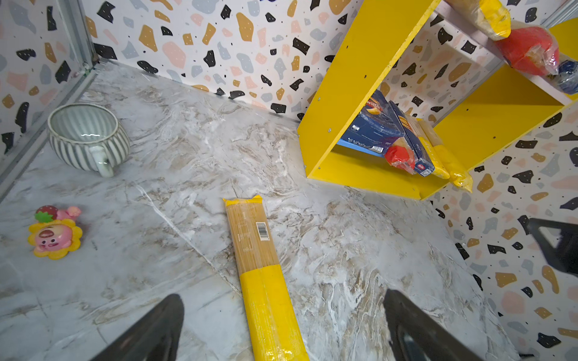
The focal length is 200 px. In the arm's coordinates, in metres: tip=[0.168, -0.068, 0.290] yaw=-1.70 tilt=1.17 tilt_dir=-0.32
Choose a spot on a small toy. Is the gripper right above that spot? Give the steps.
Small toy: pixel (55, 237)
Going straight down, the gripper lands at: (206, 345)
Gap right in the image: about -0.226 m
Gap up in the image: about 0.110 m
Image right, in the arm's axes = (cos(yaw), sin(yaw)) = (cos(-1.70), sin(-1.70)) = (-0.129, -0.992)
Image up, in the arm's axes = (-sin(yaw), cos(yaw)) = (0.992, -0.129)
Move = gap right * image right + gap up * image up = -0.226 * (-0.129, -0.992) + 0.110 * (0.992, -0.129) = (0.138, 0.210) m
Goal = tip + move = (0.168, -0.068) + (0.138, 0.210) = (0.306, 0.142) m
Distance to move = sqrt(0.138^2 + 0.210^2) = 0.251 m
Lined up (within 0.02 m)? 0.251 >= 0.02, so no
